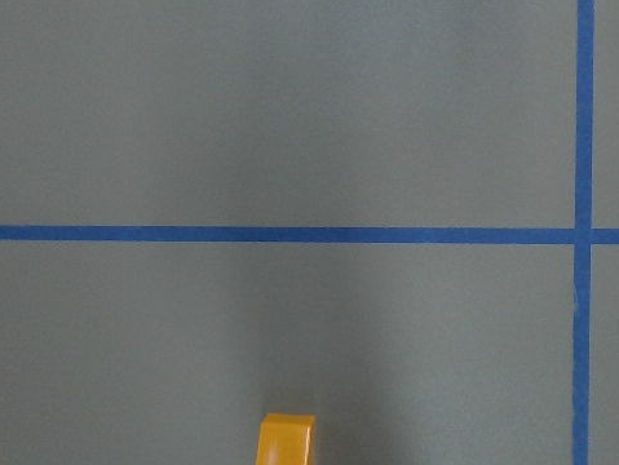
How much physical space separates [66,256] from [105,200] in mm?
46

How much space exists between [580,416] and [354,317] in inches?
6.04

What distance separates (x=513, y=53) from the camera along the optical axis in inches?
14.22

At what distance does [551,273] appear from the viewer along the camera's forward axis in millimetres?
363

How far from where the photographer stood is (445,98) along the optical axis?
0.37m

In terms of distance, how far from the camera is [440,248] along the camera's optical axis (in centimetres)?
37.3

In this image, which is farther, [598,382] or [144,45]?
[144,45]

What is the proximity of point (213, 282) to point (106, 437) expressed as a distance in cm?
12.7

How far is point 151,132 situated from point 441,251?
0.20 metres

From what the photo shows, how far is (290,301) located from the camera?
0.39 m

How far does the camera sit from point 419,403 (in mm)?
379

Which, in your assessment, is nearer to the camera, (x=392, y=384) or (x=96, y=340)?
(x=392, y=384)

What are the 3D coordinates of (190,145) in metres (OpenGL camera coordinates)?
(-0.077, 0.057, -0.395)

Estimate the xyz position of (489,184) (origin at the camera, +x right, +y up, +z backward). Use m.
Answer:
(0.112, 0.030, -0.367)

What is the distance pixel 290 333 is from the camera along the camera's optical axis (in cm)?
39.0

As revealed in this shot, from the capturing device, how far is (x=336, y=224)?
1.256 ft

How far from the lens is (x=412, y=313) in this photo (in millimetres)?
378

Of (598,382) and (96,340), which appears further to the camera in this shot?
(96,340)

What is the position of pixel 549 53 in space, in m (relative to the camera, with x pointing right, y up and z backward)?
(0.149, 0.111, -0.358)

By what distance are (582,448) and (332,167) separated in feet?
0.77
